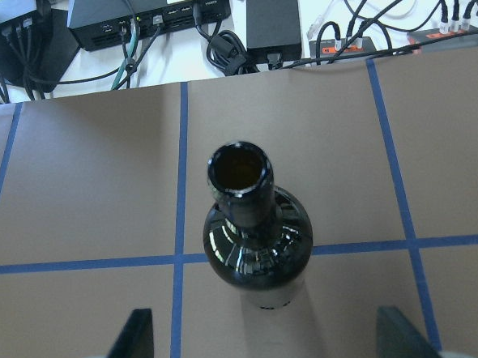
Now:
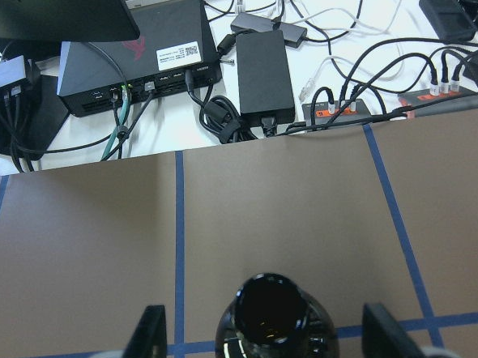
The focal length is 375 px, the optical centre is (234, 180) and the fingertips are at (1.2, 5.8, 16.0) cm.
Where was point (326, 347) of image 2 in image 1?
[301, 239]
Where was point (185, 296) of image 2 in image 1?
[185, 215]
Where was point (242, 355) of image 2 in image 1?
[226, 238]
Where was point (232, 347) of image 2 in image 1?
[217, 235]
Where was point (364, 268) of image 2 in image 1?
[354, 194]
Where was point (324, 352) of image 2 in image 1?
[298, 244]
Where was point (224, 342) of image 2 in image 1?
[210, 232]
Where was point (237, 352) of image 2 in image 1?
[222, 237]
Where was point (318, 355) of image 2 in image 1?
[292, 244]
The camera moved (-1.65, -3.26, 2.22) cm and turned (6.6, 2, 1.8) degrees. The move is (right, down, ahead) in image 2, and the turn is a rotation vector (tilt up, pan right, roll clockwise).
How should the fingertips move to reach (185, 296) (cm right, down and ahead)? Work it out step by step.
Same point in image 1: (185, 215)
Lens distortion: small
Without the rotation = (185, 215) rotated by (-6.6, -2, -1.8) degrees = (172, 261)
Disparity in y = 261 - 296 = -35 px
Pixels from centre = 261 - 180 = 81 px
Depth = (focal length · move down - pixels from centre · move ahead) / disparity = (375 · (-3.26) - 81 · 2.22) / (-35) = (-1222.5 - 179.82) / (-35) = -1402.32 / (-35) = 40.1 cm
Right of the camera = (x - centre x) · depth / focal length = (185 - 234) · 40.1 / 375 = -5.2 cm
Down from the camera = (y - centre y) · depth / focal length = (296 - 180) · 40.1 / 375 = 12.4 cm
Offset = (right, down, depth) - fingertips = (-5.2, 12.4, 40.1) - (1.2, 5.8, 16.0) = (-6.4, 6.6, 24.1) cm
Between the fingers? no
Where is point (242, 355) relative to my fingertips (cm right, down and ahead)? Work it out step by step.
Same point in image 1: (226, 238)
Lens distortion: small
Without the rotation = (226, 238) rotated by (-6.6, -2, -1.8) degrees = (215, 284)
Disparity in y = 284 - 355 = -71 px
Pixels from centre = 284 - 180 = 104 px
Depth = (focal length · move down - pixels from centre · move ahead) / disparity = (375 · (-3.26) - 104 · 2.22) / (-71) = (-1222.5 - 230.88) / (-71) = -1453.38 / (-71) = 20.5 cm
Right of the camera = (x - centre x) · depth / focal length = (242 - 234) · 20.5 / 375 = 0.4 cm
Down from the camera = (y - centre y) · depth / focal length = (355 - 180) · 20.5 / 375 = 9.6 cm
Offset = (right, down, depth) - fingertips = (0.4, 9.6, 20.5) - (1.2, 5.8, 16.0) = (-0.8, 3.8, 4.5) cm
Between the fingers? no
